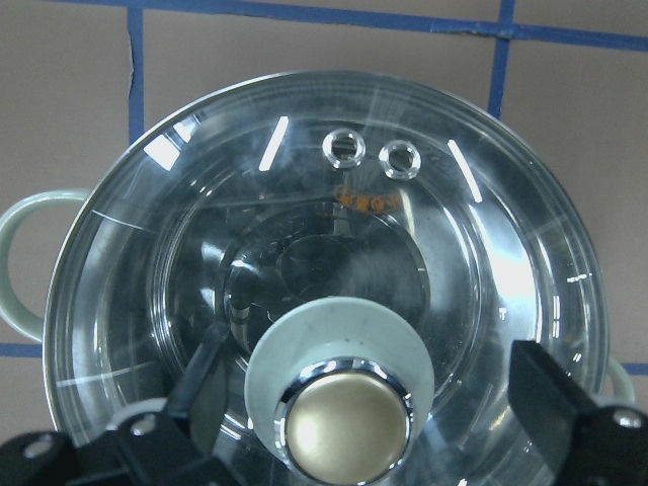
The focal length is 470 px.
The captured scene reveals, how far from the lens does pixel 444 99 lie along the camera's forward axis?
183 millimetres

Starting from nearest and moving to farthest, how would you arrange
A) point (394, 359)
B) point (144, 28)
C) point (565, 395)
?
point (565, 395), point (394, 359), point (144, 28)

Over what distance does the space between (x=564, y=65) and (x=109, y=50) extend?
0.994ft

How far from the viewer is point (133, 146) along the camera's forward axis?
178 millimetres

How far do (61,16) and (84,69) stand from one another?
0.113 ft

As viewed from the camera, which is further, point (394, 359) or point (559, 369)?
point (394, 359)

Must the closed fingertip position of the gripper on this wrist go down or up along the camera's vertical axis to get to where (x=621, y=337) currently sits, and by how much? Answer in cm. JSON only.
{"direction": "down", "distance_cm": 3.4}

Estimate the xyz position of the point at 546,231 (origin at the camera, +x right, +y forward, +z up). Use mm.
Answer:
(89, 196, 4)

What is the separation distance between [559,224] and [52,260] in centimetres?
31.4

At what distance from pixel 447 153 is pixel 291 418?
0.394 ft

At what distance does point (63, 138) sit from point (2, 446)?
267 mm

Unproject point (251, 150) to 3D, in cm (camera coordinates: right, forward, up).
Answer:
(-3.4, 19.7, 3.8)

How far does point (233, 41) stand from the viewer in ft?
1.011

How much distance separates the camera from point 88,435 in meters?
0.198

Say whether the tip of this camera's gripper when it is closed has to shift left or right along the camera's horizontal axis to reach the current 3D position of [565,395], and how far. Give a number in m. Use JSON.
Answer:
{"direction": "right", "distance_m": 0.044}

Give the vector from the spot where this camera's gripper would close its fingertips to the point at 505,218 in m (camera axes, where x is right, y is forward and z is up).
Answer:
(0.062, 0.042, 0.048)

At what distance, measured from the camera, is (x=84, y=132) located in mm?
312

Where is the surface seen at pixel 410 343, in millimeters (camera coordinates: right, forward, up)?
(27, 162, -35)

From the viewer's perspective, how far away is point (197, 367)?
0.418 ft

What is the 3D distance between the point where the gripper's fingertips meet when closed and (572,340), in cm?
10.4

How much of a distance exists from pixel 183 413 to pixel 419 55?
0.921 feet

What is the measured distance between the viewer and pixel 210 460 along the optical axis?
8.2cm

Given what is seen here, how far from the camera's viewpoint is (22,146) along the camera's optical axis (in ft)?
1.019

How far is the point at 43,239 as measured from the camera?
321mm

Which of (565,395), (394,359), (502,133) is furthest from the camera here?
(502,133)

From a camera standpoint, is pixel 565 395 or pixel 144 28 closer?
pixel 565 395

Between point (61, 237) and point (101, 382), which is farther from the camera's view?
point (61, 237)
